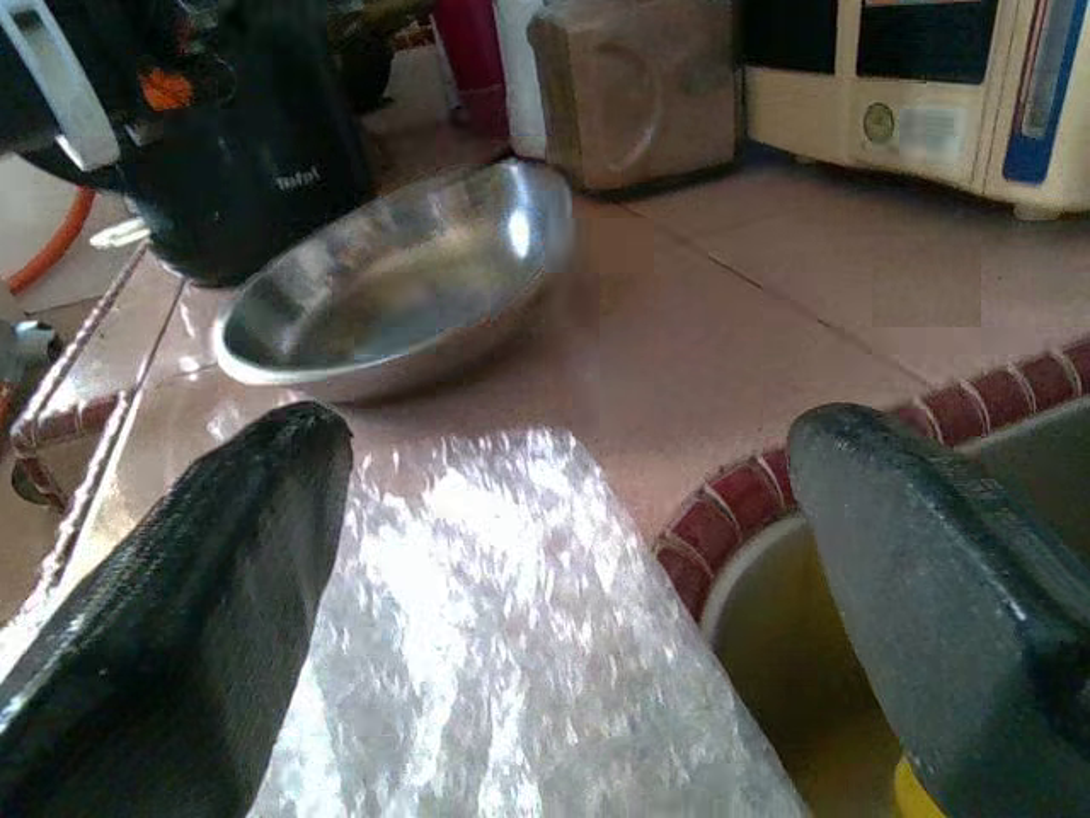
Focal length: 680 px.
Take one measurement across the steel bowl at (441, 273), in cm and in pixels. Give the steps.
Physical span ≈ 15.8 cm
Edge pixels: (234, 377), (570, 209)
Span in the image = √((570 - 234)² + (377 - 209)²) = 376 px
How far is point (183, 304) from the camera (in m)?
0.439
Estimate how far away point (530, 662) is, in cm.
12.0
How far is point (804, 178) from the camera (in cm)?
42.1
